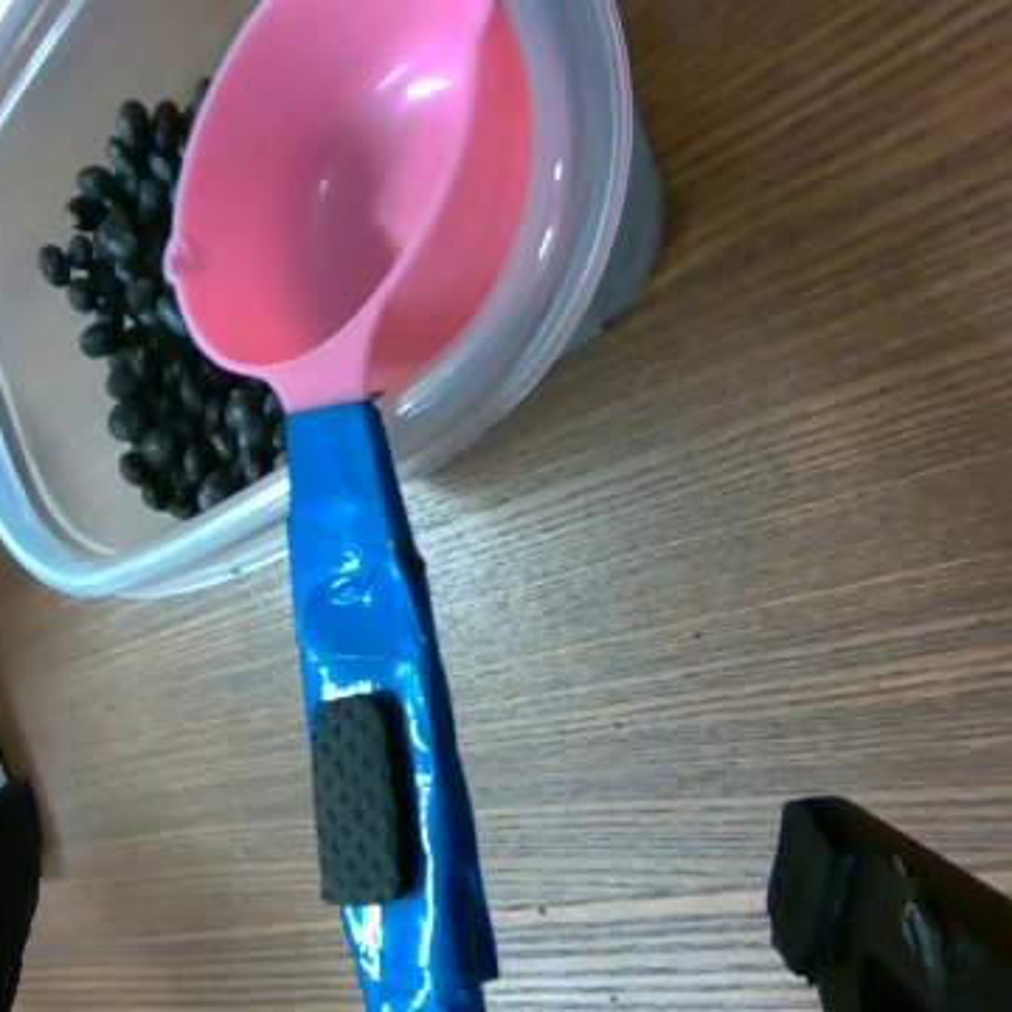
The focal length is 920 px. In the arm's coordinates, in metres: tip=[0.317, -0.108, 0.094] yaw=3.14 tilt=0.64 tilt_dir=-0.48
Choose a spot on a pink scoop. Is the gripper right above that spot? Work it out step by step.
Pink scoop: at (358, 150)
Spot straight below the gripper: (718, 614)
Gap right in the picture ≈ -0.062 m
Gap up in the picture ≈ 0.090 m
Picture right, in the arm's axes = (cos(yaw), sin(yaw)) = (cos(3.14), sin(3.14)) = (-1.000, 0.002)
Picture up, in the arm's axes = (-sin(yaw), cos(yaw)) = (-0.002, -1.000)
Move = gap right × picture right + gap up × picture up = -0.062 × (-1.000, 0.002) + 0.090 × (-0.002, -1.000) = (0.062, -0.090) m
New position = tip + move = (0.317, -0.108) + (0.062, -0.090) = (0.379, -0.198) m
Distance to move = √(0.062² + (-0.090)²) = 0.109 m
Lined up (within 0.02 m)? 0.109 ≥ 0.02, so no
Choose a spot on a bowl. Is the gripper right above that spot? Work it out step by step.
Bowl: at (52, 60)
Spot straight below the gripper: (718, 614)
Gap right in the picture ≈ -0.121 m
Gap up in the picture ≈ 0.110 m
Picture right, in the arm's axes = (cos(yaw), sin(yaw)) = (cos(3.14), sin(3.14)) = (-1.000, 0.002)
Picture up, in the arm's axes = (-sin(yaw), cos(yaw)) = (-0.002, -1.000)
Move = gap right × picture right + gap up × picture up = -0.121 × (-1.000, 0.002) + 0.110 × (-0.002, -1.000) = (0.121, -0.110) m
New position = tip + move = (0.317, -0.108) + (0.121, -0.110) = (0.438, -0.218) m
Distance to move = √(0.121² + (-0.110)²) = 0.164 m
Lined up (within 0.02 m)? 0.164 ≥ 0.02, so no
